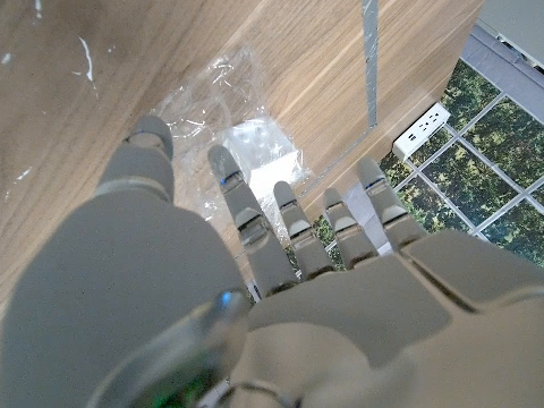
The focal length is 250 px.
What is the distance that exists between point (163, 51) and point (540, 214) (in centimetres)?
79.4

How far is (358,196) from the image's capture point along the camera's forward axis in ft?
2.40

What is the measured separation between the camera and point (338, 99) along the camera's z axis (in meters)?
0.33

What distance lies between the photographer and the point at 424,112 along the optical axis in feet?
2.04

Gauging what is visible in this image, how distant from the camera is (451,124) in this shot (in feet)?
2.13

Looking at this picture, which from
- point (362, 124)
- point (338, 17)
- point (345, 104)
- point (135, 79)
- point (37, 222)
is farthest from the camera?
point (362, 124)

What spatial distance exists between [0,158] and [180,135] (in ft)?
0.34

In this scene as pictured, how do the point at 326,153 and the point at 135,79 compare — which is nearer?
the point at 135,79

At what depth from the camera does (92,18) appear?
0.441ft

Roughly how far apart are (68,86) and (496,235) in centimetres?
79.3

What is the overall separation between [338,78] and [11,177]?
0.29 metres

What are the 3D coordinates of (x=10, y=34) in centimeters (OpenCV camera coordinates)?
(-11.6, -6.9, 12.3)

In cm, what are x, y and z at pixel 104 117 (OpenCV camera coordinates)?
(-10.8, -5.2, 17.4)

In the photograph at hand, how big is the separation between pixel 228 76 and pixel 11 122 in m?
0.13

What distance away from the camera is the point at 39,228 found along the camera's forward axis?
0.680 ft

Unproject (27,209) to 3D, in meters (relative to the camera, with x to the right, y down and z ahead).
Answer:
(-0.170, 0.004, 0.190)

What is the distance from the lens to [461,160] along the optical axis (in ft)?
2.07

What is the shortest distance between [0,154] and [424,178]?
76.8 cm

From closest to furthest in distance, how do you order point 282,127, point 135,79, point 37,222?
1. point 135,79
2. point 37,222
3. point 282,127

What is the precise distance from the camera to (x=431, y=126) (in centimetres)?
61.1

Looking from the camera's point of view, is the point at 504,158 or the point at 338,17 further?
the point at 504,158

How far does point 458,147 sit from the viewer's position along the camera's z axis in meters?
0.64

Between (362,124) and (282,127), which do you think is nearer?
(282,127)
